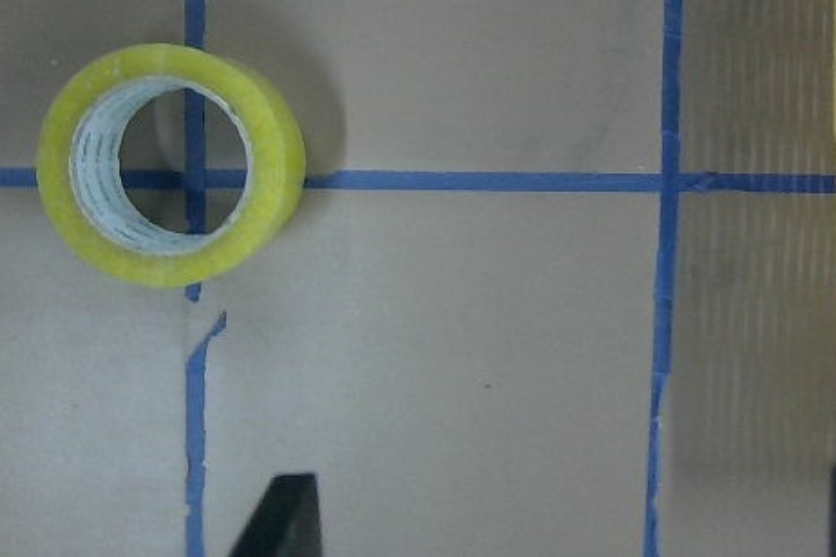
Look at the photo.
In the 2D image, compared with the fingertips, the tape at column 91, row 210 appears higher.
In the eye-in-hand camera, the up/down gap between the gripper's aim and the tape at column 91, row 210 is 2.4 centimetres up.
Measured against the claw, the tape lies left.
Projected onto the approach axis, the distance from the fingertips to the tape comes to 22.1 centimetres.
